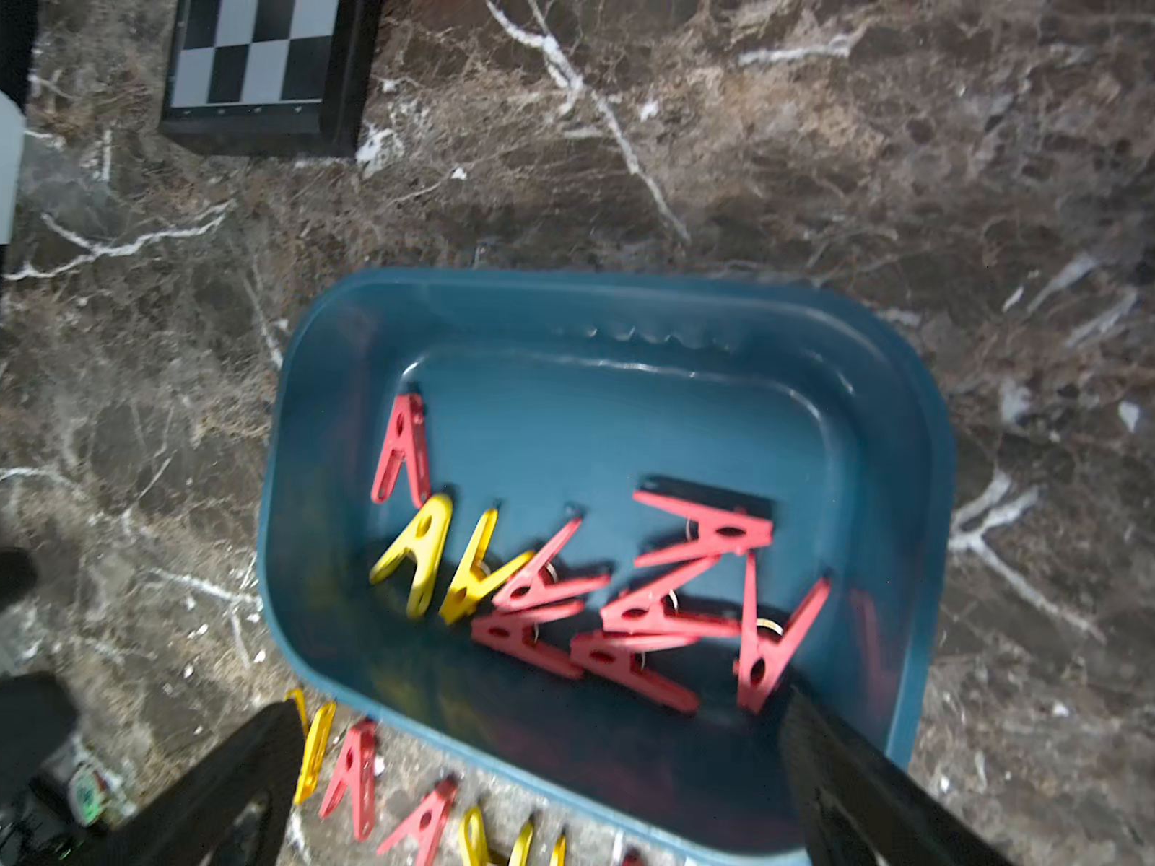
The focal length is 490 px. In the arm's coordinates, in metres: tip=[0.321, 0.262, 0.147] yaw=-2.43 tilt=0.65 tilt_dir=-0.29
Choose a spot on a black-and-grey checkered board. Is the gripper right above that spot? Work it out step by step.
Black-and-grey checkered board: pixel (253, 55)
Spot straight below the gripper: (647, 596)
Offset right in the picture ≈ -0.218 m
Offset up in the picture ≈ 0.272 m
Picture right, in the arm's axes = (cos(yaw), sin(yaw)) = (cos(-2.43), sin(-2.43)) = (-0.757, -0.653)
Picture up, in the arm's axes = (-sin(yaw), cos(yaw)) = (0.653, -0.757)
Move = offset right · picture right + offset up · picture up = -0.218 · (-0.757, -0.653) + 0.272 · (0.653, -0.757) = (0.343, -0.064) m
New position = tip + move = (0.321, 0.262) + (0.343, -0.064) = (0.664, 0.198) m
Distance to move = √(0.343² + (-0.064)²) = 0.349 m
Lined up (within 0.02 m)? 0.349 ≥ 0.02, so no
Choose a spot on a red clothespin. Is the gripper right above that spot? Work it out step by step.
Red clothespin: pixel (403, 446)
Spot straight below the gripper: (647, 596)
Offset right in the picture ≈ -0.124 m
Offset up in the picture ≈ 0.060 m
Picture right, in the arm's axes = (cos(yaw), sin(yaw)) = (cos(-2.43), sin(-2.43)) = (-0.757, -0.653)
Picture up, in the arm's axes = (-sin(yaw), cos(yaw)) = (0.653, -0.757)
Move = offset right · picture right + offset up · picture up = -0.124 · (-0.757, -0.653) + 0.060 · (0.653, -0.757) = (0.133, 0.036) m
New position = tip + move = (0.321, 0.262) + (0.133, 0.036) = (0.454, 0.298) m
Distance to move = √(0.133² + 0.036²) = 0.138 m
Lined up (within 0.02 m)? 0.138 ≥ 0.02, so no
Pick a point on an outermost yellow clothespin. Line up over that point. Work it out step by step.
Outermost yellow clothespin: pixel (321, 735)
Spot straight below the gripper: (647, 596)
Offset right in the picture ≈ -0.188 m
Offset up in the picture ≈ -0.091 m
Picture right, in the arm's axes = (cos(yaw), sin(yaw)) = (cos(-2.43), sin(-2.43)) = (-0.757, -0.653)
Picture up, in the arm's axes = (-sin(yaw), cos(yaw)) = (0.653, -0.757)
Move = offset right · picture right + offset up · picture up = -0.188 · (-0.757, -0.653) + (-0.091) · (0.653, -0.757) = (0.083, 0.192) m
New position = tip + move = (0.321, 0.262) + (0.083, 0.192) = (0.404, 0.454) m
Distance to move = √(0.083² + 0.192²) = 0.209 m
Lined up already (within 0.02 m)? 0.209 ≥ 0.02, so no
